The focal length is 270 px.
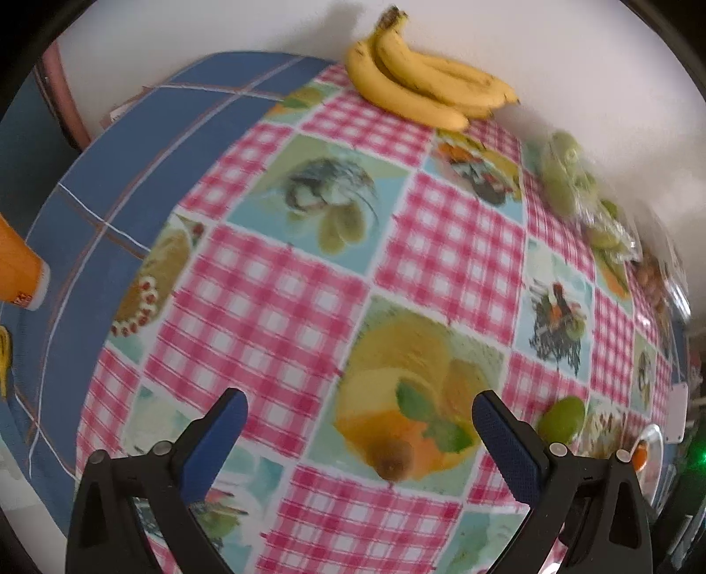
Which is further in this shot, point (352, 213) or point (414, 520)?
point (352, 213)

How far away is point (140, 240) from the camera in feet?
0.536

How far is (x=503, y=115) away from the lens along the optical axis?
0.887ft

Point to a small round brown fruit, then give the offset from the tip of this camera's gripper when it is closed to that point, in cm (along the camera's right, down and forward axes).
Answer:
(391, 457), offset (1.9, 4.7, 0.4)

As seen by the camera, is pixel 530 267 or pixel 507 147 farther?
pixel 507 147

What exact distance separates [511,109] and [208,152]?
15.12 inches

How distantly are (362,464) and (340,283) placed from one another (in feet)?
0.386

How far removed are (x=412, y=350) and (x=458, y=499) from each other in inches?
4.57

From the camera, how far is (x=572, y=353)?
198 mm

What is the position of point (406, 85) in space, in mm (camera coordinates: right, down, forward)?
(54, -249, 220)

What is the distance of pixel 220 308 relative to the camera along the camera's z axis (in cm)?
16.2

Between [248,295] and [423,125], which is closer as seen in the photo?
[248,295]

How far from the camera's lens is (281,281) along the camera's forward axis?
0.173 meters

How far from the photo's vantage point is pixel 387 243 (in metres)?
0.194

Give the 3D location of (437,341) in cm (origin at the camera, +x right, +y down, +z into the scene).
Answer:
(5.5, 2.1, 17.9)

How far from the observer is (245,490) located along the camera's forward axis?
0.430 feet

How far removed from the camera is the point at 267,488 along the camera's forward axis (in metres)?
0.134

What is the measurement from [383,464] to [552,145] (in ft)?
1.188
